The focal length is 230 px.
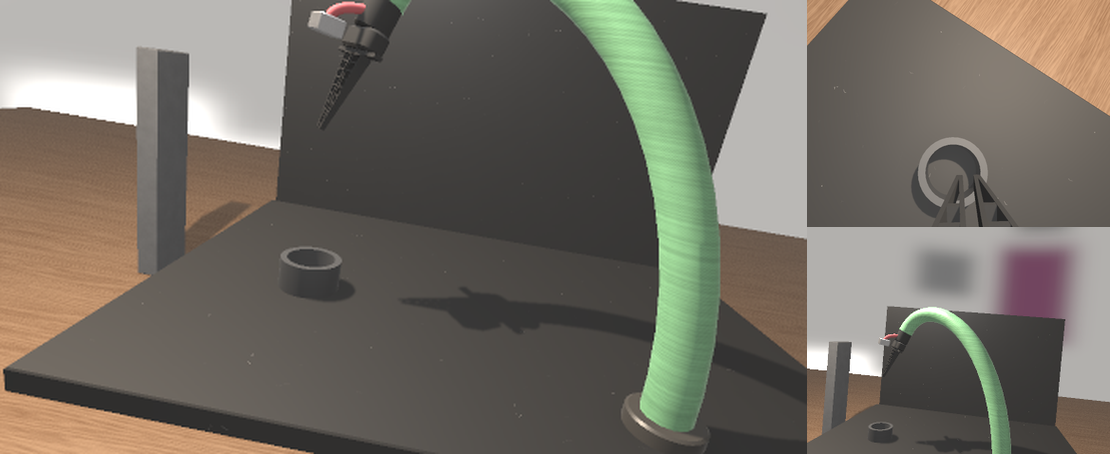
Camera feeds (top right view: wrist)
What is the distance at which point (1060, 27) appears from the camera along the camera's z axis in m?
1.120

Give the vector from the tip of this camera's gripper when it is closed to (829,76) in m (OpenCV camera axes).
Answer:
(-0.219, -0.097, 0.262)

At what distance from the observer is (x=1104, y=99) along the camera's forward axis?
106.3cm

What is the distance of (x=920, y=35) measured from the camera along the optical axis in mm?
408

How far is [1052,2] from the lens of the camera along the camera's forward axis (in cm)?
114.2

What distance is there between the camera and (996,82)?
0.400 meters

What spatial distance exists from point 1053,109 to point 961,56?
0.181 metres

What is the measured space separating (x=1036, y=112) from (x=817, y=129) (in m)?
0.356

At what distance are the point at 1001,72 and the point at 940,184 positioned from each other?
212mm

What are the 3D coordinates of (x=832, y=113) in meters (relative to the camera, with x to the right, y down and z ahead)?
(-0.203, 0.000, 0.374)

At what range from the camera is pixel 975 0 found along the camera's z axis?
1120 millimetres

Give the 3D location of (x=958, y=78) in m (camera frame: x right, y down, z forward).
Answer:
(-0.001, -0.059, 0.397)

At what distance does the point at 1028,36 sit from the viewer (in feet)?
3.610

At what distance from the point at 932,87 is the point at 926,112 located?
4.4cm

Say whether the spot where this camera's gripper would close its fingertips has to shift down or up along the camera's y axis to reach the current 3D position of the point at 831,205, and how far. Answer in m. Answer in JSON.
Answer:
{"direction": "down", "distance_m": 0.102}

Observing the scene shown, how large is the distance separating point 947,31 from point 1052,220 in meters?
0.358

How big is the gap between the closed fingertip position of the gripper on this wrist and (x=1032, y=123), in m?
0.293

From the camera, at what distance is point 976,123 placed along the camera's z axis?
384 millimetres

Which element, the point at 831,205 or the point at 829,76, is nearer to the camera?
the point at 831,205

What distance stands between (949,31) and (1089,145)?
0.308 m

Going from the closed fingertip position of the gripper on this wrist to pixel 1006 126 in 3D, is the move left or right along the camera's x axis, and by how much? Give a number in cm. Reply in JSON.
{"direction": "right", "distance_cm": 7.5}

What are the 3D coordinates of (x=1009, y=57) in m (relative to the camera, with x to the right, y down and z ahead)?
(0.089, -0.098, 0.410)

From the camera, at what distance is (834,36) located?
39.9cm
